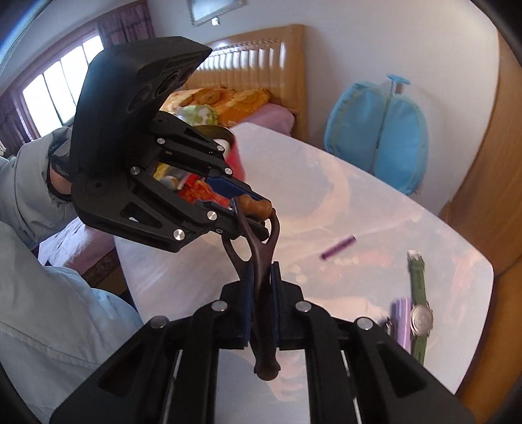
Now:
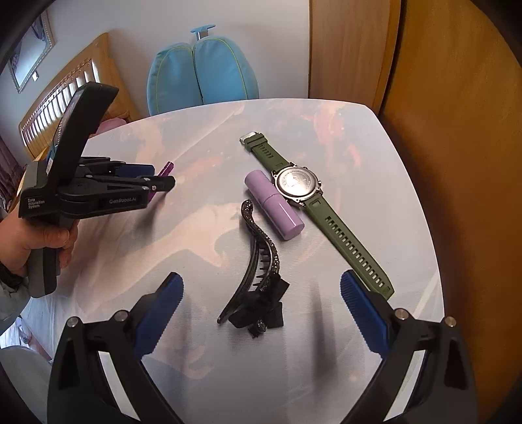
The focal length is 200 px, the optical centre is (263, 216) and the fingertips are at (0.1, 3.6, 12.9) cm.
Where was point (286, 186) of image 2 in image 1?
[415, 319]
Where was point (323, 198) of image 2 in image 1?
[425, 340]
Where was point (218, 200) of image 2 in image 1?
[373, 299]
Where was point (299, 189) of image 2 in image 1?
[420, 326]
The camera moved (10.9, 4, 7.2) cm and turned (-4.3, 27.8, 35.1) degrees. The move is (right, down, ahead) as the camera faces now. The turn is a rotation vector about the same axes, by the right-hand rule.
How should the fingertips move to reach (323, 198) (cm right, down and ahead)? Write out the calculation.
In image 1: (425, 340)
Lens distortion: large, but it mostly cancels out here
Corrected for the turn = (425, 340) rotated by (4.3, -27.8, -35.1) degrees = (329, 234)
Disparity in y = 234 - 198 = 36 px
Pixels from centre = 234 - 216 = 18 px
Depth = (focal length · move down - pixels from centre · move ahead) / disparity = (200 · 4 - 18 · 7.2) / 36 = (800 - 129.6) / 36 = 670.4 / 36 = 18.6 cm
Right of the camera ≈ 5.8 cm
Down from the camera ≈ -1.7 cm
From the fingertips = (right, down, depth) - fingertips = (5.8, -1.7, 18.6) - (0.1, 3.6, 12.9) = (5.7, -5.3, 5.7) cm
Between the fingers? no
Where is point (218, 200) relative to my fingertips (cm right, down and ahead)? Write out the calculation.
In image 1: (373, 299)
Lens distortion: too large to triangulate
Depth ≈ 20.9 cm
Right of the camera ≈ -4.8 cm
Down from the camera ≈ -1.8 cm
From the fingertips = (right, down, depth) - fingertips = (-4.8, -1.8, 20.9) - (0.1, 3.6, 12.9) = (-4.9, -5.4, 8.0) cm
Between the fingers? no
